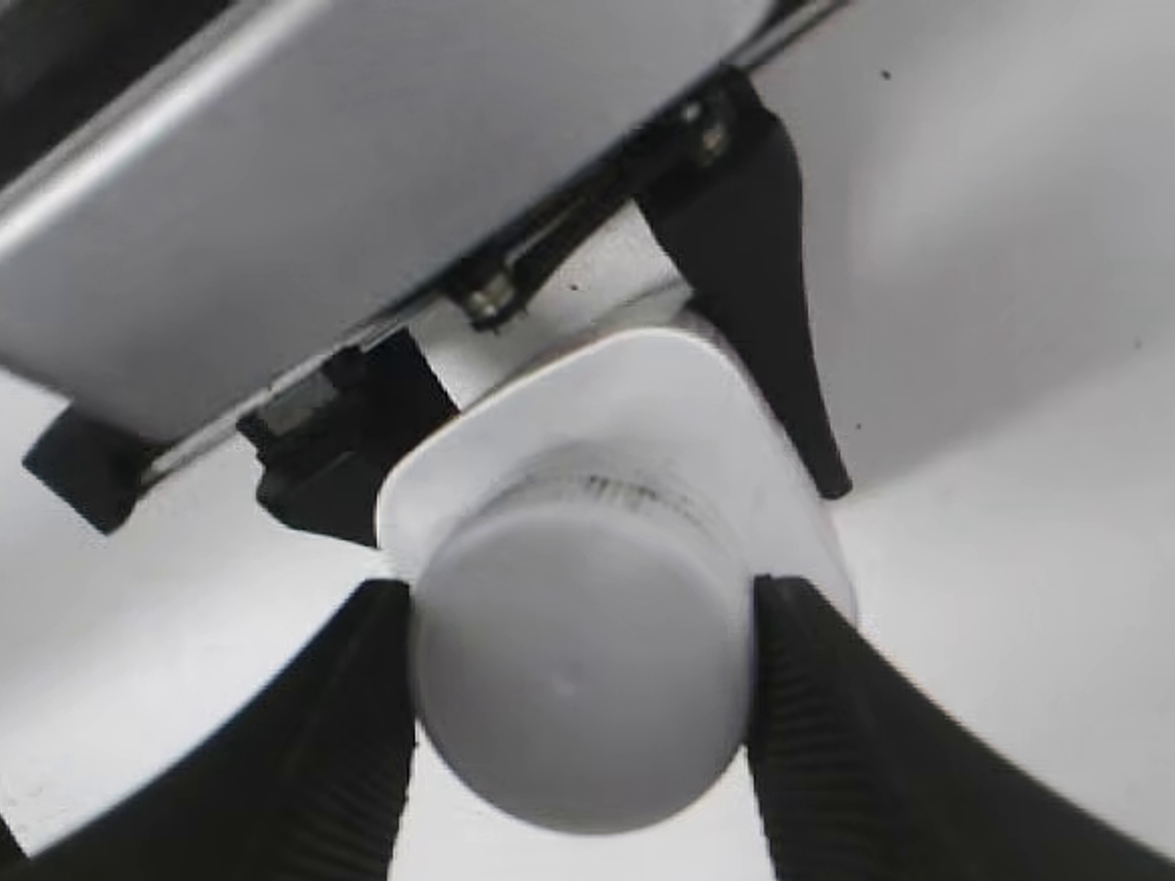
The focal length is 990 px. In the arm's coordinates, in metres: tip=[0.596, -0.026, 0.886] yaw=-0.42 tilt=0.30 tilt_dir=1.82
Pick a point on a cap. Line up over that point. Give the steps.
Cap: at (577, 678)
Where the gripper would land: (585, 654)
Gap right in the image ≈ 0.003 m
Gap up in the image ≈ 0.007 m (as if seen from straight overhead; perspective puts the point's pixel below the landing spot)
Image right, in the arm's axes = (cos(yaw), sin(yaw)) = (cos(-0.42), sin(-0.42)) = (0.913, -0.408)
Image up, in the arm's axes = (-sin(yaw), cos(yaw)) = (0.408, 0.913)
Move = gap right * image right + gap up * image up = 0.003 * (0.913, -0.408) + 0.007 * (0.408, 0.913) = (0.006, 0.005) m
Goal = tip + move = (0.596, -0.026) + (0.006, 0.005) = (0.602, -0.021) m
Distance to move = sqrt(0.006^2 + 0.005^2) = 0.008 m
Already lined up (within 0.02 m)? 0.008 < 0.02, so yes
